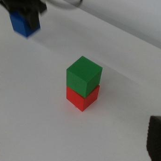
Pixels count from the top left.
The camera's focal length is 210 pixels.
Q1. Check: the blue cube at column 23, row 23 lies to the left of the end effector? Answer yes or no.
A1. yes

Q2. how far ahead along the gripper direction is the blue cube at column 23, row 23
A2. about 42.3 cm

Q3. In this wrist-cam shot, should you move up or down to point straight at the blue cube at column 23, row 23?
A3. up

